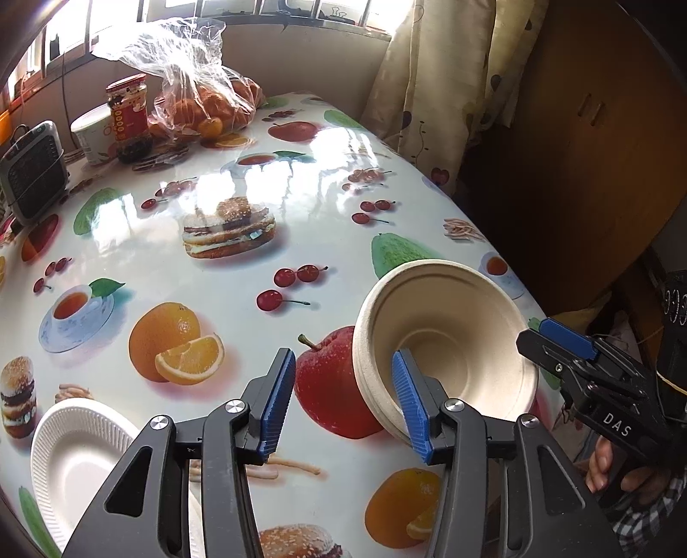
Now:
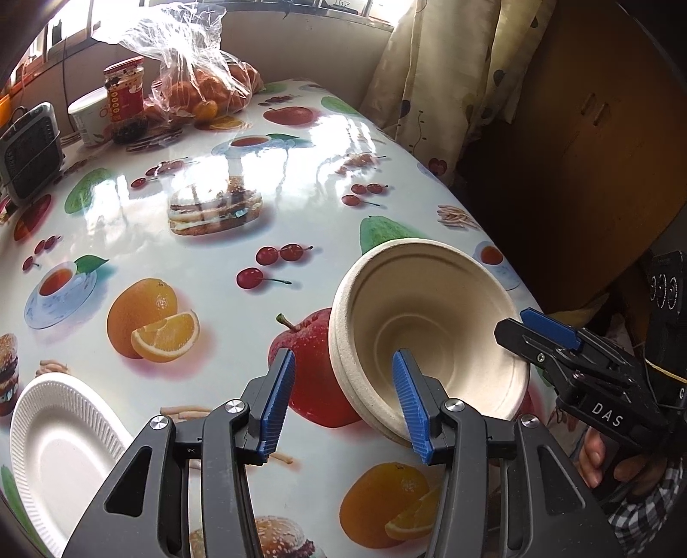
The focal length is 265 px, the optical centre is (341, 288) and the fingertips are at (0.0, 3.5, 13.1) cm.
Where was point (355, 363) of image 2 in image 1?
[376, 379]
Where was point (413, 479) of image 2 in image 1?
[431, 482]
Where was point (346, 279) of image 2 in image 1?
[366, 302]
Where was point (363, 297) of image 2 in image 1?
[382, 317]
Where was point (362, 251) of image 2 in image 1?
[375, 270]
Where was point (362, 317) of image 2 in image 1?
[382, 336]
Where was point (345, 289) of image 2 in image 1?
[366, 312]
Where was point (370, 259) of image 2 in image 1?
[388, 282]
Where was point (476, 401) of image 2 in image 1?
[489, 407]
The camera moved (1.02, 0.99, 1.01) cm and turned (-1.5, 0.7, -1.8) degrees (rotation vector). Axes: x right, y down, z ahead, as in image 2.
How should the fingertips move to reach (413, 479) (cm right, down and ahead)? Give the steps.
In image 1: (431, 482)
Lens distortion: too large to triangulate
Depth ≈ 14.0 cm
Right of the camera ≈ 4.9 cm
Down from the camera ≈ 13.0 cm
From the fingertips = (right, down, depth) − fingertips = (4.9, 13.0, 14.0) − (0.0, 3.5, 13.1) = (4.9, 9.5, 0.9) cm
Would the fingertips close on that exact spot? no
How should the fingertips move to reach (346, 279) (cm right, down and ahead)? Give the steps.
In image 1: (366, 302)
Lens distortion: small
With the camera's turn undone = (366, 302) rotated by (1.5, -0.7, 1.8) degrees = (362, 296)
Parallax in y = 296 − 279 = 17 px
Pixels from centre = 296 − 288 = 8 px
Depth = (focal length × move down − pixels from centre × move ahead) ÷ parallax = (265 × 0.99 − 8 × 1.01) ÷ 17 = (262.35 − 8.08) ÷ 17 = 254.27 ÷ 17 = 15.0 cm
Right of the camera = (x − centre x) × depth ÷ focal length = (346 − 341) × 15.0 ÷ 265 = 0.3 cm
Down from the camera = (y − centre y) × depth ÷ focal length = (279 − 288) × 15.0 ÷ 265 = -0.5 cm
From the fingertips = (right, down, depth) − fingertips = (0.3, -0.5, 15.0) − (0.0, 3.5, 13.1) = (0.3, -4.0, 1.9) cm
Would the fingertips close on that exact spot? no
